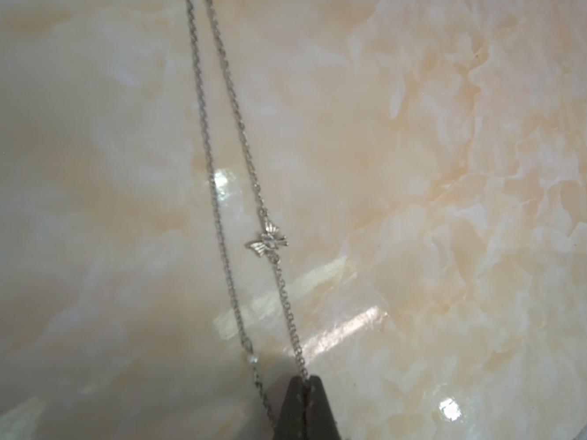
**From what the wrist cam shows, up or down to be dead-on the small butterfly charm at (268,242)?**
up

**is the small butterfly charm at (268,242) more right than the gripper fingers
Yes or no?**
no

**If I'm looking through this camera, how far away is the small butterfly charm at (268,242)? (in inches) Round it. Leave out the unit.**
4

